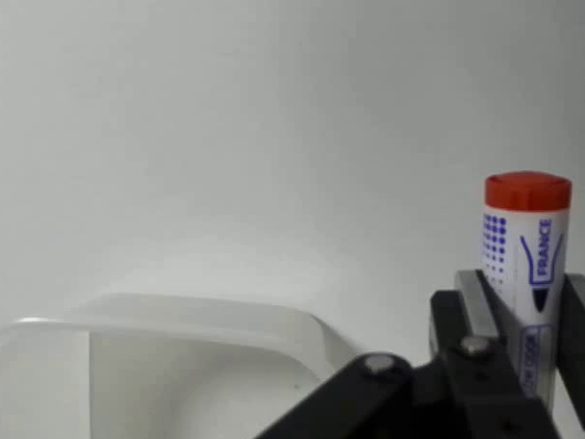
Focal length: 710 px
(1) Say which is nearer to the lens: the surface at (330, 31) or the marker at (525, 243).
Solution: marker at (525, 243)
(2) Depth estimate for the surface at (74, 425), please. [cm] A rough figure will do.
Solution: 26
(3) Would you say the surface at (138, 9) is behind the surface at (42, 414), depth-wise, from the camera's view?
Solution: No.
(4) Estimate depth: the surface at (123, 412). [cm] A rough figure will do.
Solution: 26
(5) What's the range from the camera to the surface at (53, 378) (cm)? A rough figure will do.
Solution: 26
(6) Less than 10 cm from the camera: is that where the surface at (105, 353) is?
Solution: No.
